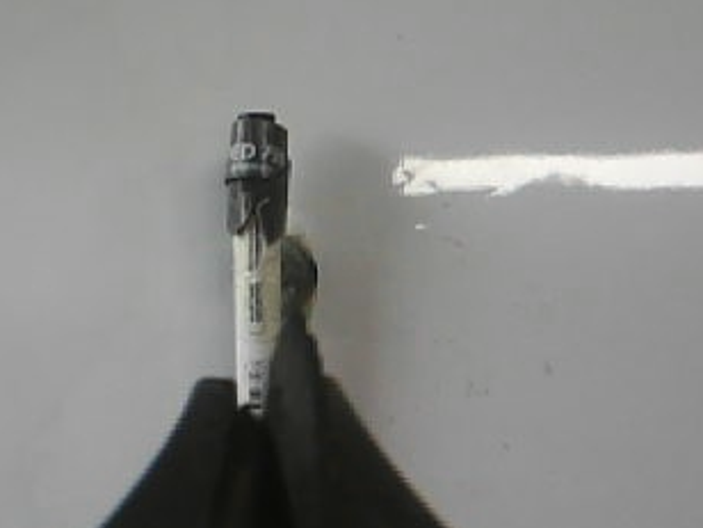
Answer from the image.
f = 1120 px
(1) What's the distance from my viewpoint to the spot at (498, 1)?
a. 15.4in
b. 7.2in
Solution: a
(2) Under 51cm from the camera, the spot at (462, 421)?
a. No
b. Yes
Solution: b
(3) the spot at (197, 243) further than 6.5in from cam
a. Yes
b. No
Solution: a
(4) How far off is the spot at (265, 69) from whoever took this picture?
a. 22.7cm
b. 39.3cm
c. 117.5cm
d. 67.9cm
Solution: b
